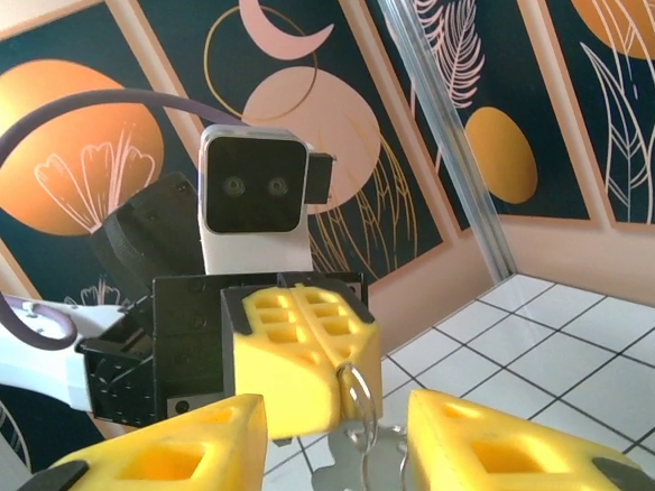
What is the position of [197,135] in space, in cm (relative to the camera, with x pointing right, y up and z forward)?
(-21.2, 18.1, 72.7)

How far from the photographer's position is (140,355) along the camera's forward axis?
27.8cm

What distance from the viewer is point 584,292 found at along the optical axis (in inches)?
27.28

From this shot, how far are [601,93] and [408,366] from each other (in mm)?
475

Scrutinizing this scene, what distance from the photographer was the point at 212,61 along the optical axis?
0.722m

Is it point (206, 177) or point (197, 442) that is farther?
point (206, 177)

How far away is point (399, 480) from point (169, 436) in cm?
7.0

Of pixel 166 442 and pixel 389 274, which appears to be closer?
pixel 166 442

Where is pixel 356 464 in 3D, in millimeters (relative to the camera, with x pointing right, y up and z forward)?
(8, -62, 124)

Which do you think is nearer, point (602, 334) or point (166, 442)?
point (166, 442)

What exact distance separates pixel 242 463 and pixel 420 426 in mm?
33

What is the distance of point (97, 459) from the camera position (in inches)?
2.53

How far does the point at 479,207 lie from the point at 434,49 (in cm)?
30.2

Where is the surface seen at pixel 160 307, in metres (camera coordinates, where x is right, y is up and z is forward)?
(-0.067, -0.025, 0.178)

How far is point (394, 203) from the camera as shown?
83.6 centimetres

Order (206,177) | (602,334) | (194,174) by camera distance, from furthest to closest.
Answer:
(194,174)
(602,334)
(206,177)

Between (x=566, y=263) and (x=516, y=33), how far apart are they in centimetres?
37.9

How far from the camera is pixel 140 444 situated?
69 mm

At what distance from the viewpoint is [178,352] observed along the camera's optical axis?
7.18 inches

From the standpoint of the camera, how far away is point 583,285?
0.732 m

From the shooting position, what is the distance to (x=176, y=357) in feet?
0.600

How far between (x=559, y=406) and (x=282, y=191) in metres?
0.482

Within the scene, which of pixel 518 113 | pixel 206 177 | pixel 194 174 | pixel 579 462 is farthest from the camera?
pixel 194 174
